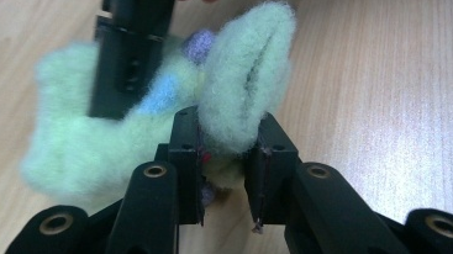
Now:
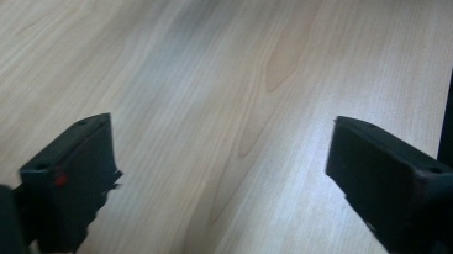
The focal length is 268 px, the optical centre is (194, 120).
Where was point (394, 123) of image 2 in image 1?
out of view
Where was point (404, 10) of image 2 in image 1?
[442, 40]
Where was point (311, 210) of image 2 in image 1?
out of view
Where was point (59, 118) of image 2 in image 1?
out of view
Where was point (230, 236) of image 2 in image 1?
out of view
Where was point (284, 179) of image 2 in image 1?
out of view
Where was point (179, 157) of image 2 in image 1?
out of view
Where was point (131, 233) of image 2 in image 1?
out of view
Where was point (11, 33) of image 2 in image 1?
out of view
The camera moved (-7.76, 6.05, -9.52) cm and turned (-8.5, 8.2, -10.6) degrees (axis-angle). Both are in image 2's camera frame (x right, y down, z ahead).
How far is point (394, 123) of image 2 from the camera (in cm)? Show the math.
Same point in image 1: out of view, so can't triangulate
Depth ≈ 19.6 cm
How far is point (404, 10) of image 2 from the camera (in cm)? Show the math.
Same point in image 1: (442, 40)
Lens distortion: small
Without the rotation = (442, 40) rotated by (8.5, -8.2, 10.6) degrees = (400, 48)
Shift in y = 48 − 10 = 38 px
Pixels from centre = 48 − 120 = -72 px
Depth = (focal length × move down − pixels from centre × move ahead) / shift = (268 × 6.05 − (-72) × (-9.52)) / 38 = (1621.4 − 685.44) / 38 = 935.96 / 38 = 24.6 cm
